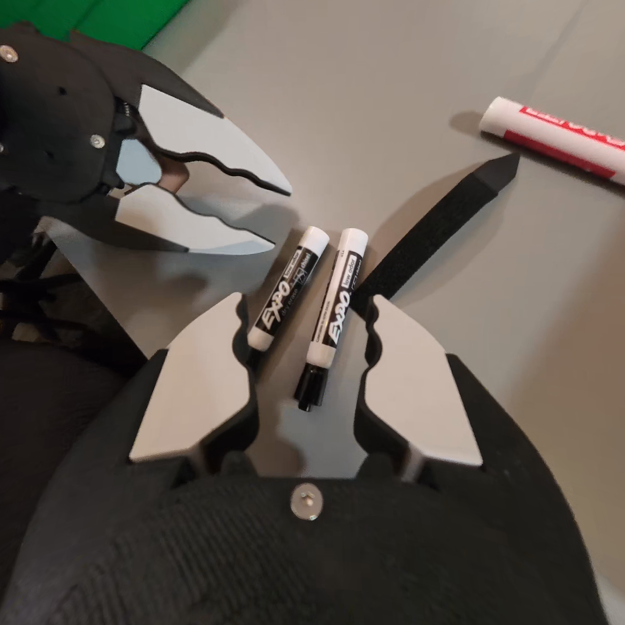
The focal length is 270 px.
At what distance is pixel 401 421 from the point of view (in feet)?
0.231

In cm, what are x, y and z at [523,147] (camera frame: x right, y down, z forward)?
(14.1, -11.1, 18.6)

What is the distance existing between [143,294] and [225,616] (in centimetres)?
24.8

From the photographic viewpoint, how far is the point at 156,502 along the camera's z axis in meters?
0.050

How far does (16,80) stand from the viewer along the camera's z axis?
124 millimetres

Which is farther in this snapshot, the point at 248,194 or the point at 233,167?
the point at 248,194

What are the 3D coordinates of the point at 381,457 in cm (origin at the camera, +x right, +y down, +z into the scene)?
(1.5, 3.2, 6.1)

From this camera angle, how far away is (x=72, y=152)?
137 mm

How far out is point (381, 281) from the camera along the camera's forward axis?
17.8 cm

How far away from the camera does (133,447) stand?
0.062 m

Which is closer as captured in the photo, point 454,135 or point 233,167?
point 233,167

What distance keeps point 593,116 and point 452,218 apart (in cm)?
11.9

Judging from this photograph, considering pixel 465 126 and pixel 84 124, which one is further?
pixel 465 126

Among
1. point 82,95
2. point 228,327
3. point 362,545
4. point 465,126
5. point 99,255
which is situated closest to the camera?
point 362,545

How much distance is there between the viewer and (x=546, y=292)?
0.162 m

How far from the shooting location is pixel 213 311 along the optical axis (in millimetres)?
110

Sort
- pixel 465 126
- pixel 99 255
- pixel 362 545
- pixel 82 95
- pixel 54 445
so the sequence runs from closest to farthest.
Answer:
pixel 362 545 < pixel 82 95 < pixel 54 445 < pixel 465 126 < pixel 99 255

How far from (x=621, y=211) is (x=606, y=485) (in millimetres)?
150

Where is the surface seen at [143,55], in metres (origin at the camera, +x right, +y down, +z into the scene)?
(-0.087, -0.132, 0.138)

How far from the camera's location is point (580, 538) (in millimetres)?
51

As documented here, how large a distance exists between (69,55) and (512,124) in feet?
0.808

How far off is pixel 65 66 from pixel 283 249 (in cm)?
14.4

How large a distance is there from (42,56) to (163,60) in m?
0.260
